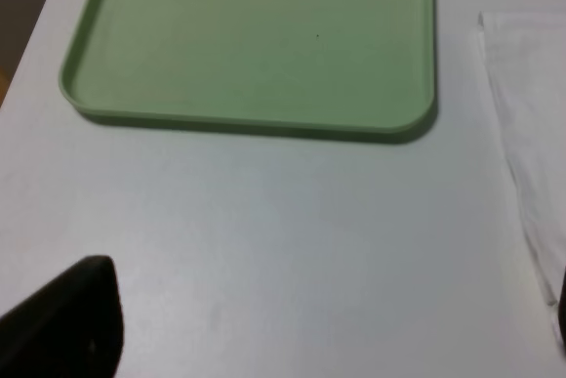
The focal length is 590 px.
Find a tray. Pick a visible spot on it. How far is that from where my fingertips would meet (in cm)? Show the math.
Where the fingertips would meet: at (333, 291), depth ≈ 12.4 cm
Tray: at (262, 16), depth ≈ 40.6 cm
Ahead = object depth - fingertip depth = 40.6 - 12.4 = 28.2 cm
Right of the fingertips ≈ -4.1 cm
Down from the fingertips ≈ -12.0 cm
Straight-line distance = √(ahead² + right² + down²) = √(28.2² + (-4.1)² + (-12.0)²) = 30.9 cm
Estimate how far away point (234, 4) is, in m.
0.411
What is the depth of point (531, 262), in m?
0.110
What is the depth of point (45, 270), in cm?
32.5
